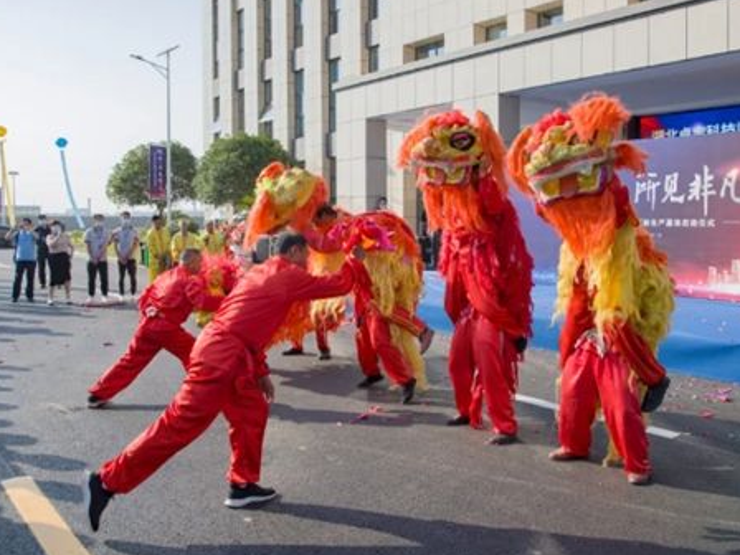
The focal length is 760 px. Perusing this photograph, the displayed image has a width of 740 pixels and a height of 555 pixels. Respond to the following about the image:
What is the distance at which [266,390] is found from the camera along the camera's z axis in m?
4.02

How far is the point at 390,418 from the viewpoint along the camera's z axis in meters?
5.61

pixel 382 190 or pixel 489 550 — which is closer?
pixel 489 550

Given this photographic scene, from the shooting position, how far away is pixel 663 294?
14.1ft

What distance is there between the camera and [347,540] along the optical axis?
139 inches

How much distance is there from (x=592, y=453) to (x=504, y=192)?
1.76 m

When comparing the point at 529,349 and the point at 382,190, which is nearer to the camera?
the point at 529,349

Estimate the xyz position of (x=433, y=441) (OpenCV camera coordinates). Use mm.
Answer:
(418, 1077, 5008)

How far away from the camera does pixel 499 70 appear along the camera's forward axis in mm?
12676

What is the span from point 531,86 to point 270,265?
30.2 ft

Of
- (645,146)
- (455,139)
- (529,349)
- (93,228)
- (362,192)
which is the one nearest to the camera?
(455,139)

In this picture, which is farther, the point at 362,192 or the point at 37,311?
the point at 362,192

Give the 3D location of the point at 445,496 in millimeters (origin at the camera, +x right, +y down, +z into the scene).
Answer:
(398, 1156, 4041)

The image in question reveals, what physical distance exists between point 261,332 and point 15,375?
177 inches

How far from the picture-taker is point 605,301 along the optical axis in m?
4.19

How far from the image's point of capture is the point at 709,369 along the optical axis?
21.3 ft

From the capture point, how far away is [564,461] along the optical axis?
14.9 feet

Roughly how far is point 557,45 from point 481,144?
25.0 ft

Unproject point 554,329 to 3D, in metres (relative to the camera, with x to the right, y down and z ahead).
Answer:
(1.97, 0.56, 8.10)

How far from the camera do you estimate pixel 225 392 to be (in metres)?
3.81

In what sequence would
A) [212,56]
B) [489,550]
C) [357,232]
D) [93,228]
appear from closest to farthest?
[489,550] → [357,232] → [93,228] → [212,56]

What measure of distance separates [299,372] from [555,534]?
4.14m

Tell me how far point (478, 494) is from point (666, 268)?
175 cm
